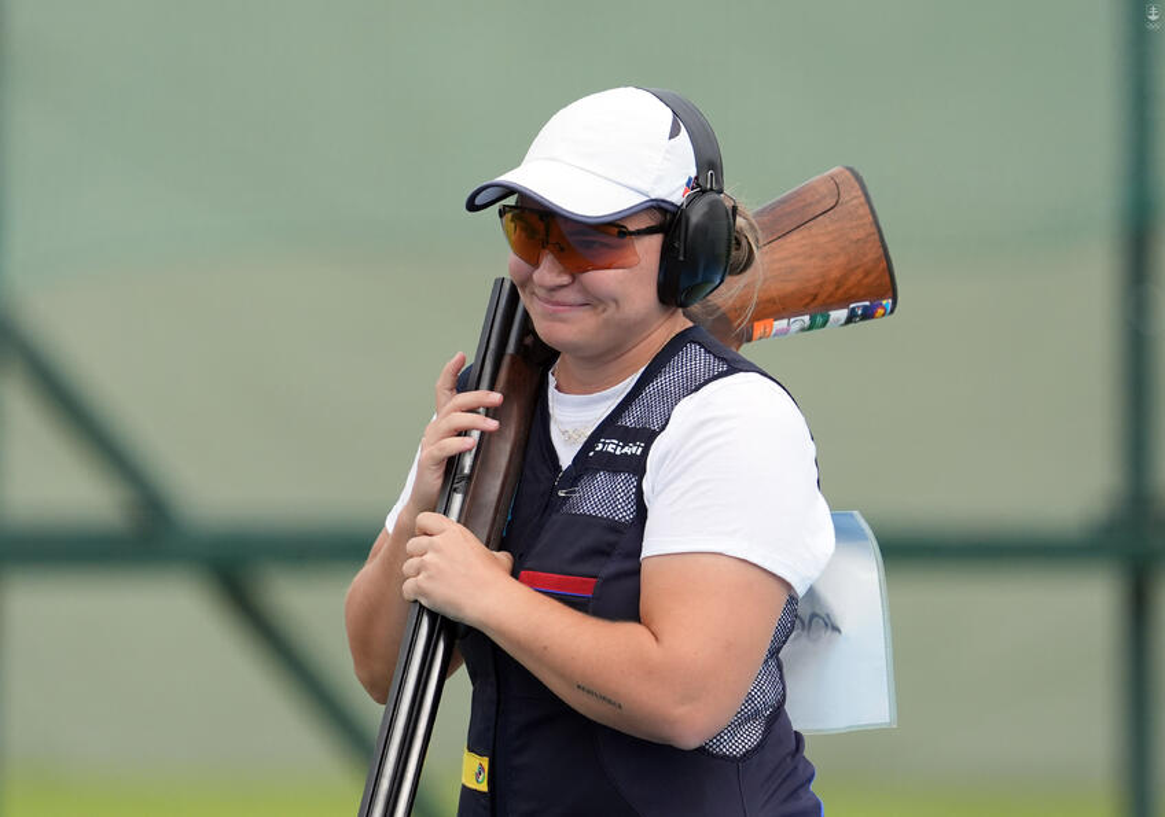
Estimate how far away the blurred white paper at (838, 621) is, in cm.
1091.1
